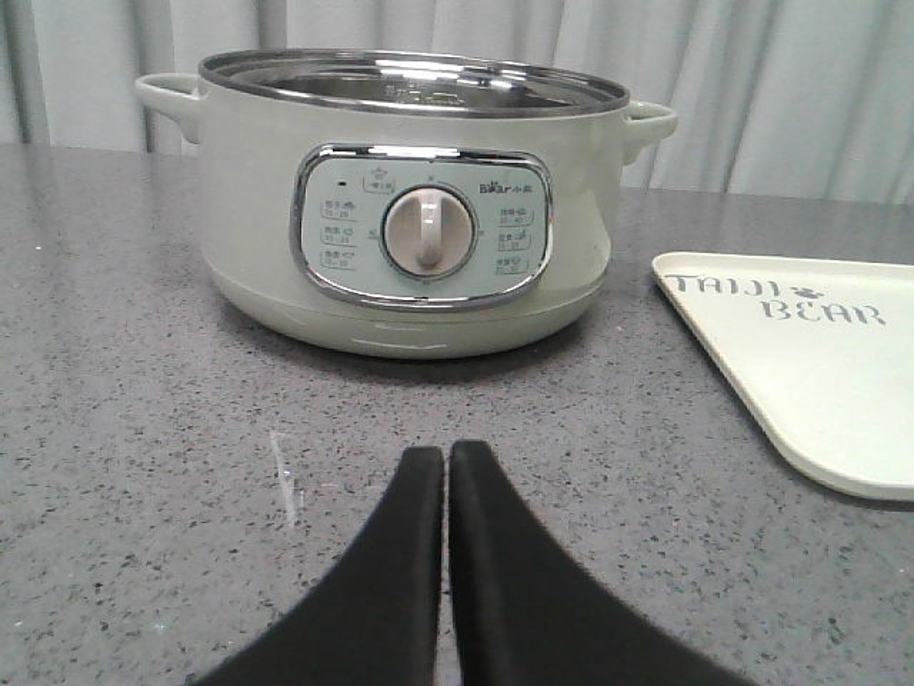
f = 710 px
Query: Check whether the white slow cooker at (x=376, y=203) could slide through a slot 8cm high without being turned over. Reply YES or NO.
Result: NO
